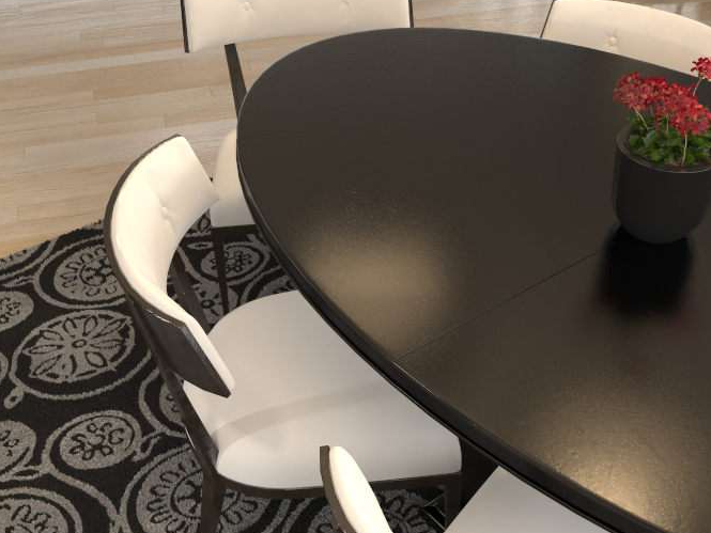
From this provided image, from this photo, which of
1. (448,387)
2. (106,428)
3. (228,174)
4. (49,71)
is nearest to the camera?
(448,387)

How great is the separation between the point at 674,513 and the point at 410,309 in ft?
1.79

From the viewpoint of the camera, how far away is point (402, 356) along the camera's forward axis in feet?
4.79

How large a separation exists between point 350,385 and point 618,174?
65 centimetres

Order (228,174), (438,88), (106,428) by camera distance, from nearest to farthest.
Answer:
(438,88) < (106,428) < (228,174)

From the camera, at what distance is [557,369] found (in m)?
1.42

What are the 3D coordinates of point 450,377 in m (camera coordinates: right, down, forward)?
(0.14, 0.17, 1.41)

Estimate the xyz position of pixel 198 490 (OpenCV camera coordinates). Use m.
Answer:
(-0.37, 0.53, 2.22)

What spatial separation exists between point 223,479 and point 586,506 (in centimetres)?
85

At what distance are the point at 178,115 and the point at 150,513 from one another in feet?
6.53

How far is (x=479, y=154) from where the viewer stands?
6.40ft

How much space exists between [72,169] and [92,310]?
2.85 feet

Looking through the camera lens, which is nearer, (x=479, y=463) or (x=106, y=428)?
(x=479, y=463)

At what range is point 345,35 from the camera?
2.43 meters

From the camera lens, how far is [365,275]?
163 centimetres

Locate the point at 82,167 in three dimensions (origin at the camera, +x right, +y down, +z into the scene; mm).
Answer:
(-974, -350, 3472)

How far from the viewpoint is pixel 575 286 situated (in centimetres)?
159

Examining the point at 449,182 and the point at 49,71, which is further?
the point at 49,71

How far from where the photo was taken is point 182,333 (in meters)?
1.50

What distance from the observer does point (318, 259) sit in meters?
1.67

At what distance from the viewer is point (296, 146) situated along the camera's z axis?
1989mm

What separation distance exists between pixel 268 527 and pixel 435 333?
858 millimetres

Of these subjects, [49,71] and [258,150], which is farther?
[49,71]
